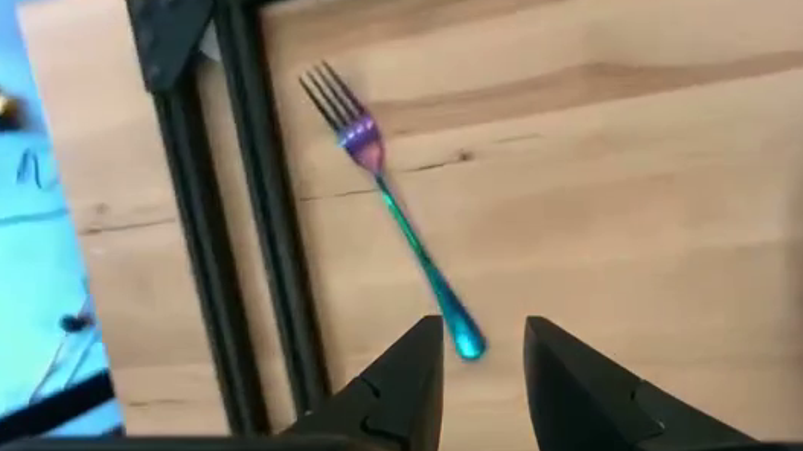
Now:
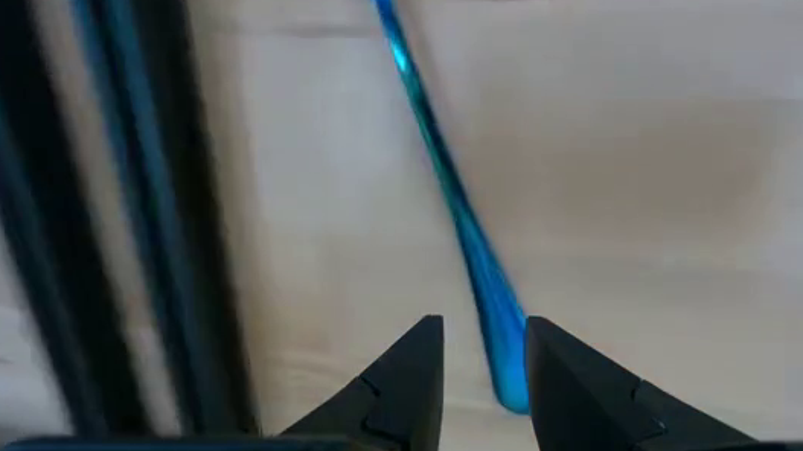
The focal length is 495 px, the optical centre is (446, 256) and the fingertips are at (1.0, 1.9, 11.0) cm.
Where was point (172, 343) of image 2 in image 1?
[293, 361]
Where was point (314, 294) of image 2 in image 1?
[360, 319]
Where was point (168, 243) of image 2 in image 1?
[289, 302]
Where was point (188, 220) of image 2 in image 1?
[298, 289]
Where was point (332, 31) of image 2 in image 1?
[356, 192]
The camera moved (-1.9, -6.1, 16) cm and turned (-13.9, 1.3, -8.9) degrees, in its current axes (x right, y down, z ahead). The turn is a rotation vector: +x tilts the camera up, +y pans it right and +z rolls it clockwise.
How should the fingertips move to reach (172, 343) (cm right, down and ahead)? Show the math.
Same point in image 1: (293, 361)
Lens distortion: small
Without the rotation = (293, 361) rotated by (13.9, -1.3, 8.9) degrees = (278, 215)
Parallax in y = 215 − 343 = -128 px
Pixels from centre = 215 − 256 = -41 px
Depth = (focal length × move down − pixels from centre × move ahead) / parallax = (495 × (-6.1) − (-41) × 16) / (-128) = (-3019.5 − (-656)) / (-128) = -2363.5 / (-128) = 18.5 cm
Right of the camera = (x − centre x) × depth / focal length = (172 − 446) × 18.5 / 495 = -10.2 cm
Down from the camera = (y − centre y) × depth / focal length = (343 − 256) × 18.5 / 495 = 3.3 cm
Offset = (right, down, depth) − fingertips = (-10.2, 3.3, 18.5) − (1.0, 1.9, 11.0) = (-11.2, 1.4, 7.5) cm
Between the fingers? no
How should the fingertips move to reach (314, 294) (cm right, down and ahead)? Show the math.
Same point in image 1: (360, 319)
Lens distortion: small
Without the rotation = (360, 319) rotated by (13.9, -1.3, 8.9) degrees = (349, 184)
Parallax in y = 184 − 294 = -110 px
Pixels from centre = 184 − 256 = -72 px
Depth = (focal length × move down − pixels from centre × move ahead) / parallax = (495 × (-6.1) − (-72) × 16) / (-110) = (-3019.5 − (-1152)) / (-110) = -1867.5 / (-110) = 17.0 cm
Right of the camera = (x − centre x) × depth / focal length = (314 − 446) × 17.0 / 495 = -4.5 cm
Down from the camera = (y − centre y) × depth / focal length = (294 − 256) × 17.0 / 495 = 1.3 cm
Offset = (right, down, depth) − fingertips = (-4.5, 1.3, 17.0) − (1.0, 1.9, 11.0) = (-5.5, -0.6, 6.0) cm
Between the fingers? no
